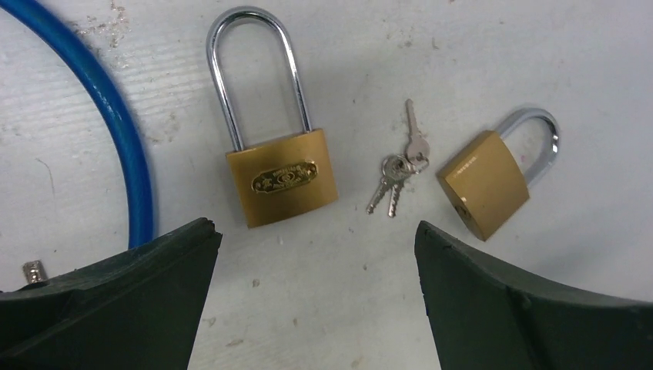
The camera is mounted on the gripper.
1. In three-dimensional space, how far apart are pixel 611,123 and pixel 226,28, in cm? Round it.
31 cm
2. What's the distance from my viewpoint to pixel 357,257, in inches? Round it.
9 in
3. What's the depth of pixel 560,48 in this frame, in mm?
244 mm
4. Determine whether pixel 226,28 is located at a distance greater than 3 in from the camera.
yes
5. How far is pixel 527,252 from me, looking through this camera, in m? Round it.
0.28 m
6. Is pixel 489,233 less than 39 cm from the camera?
yes
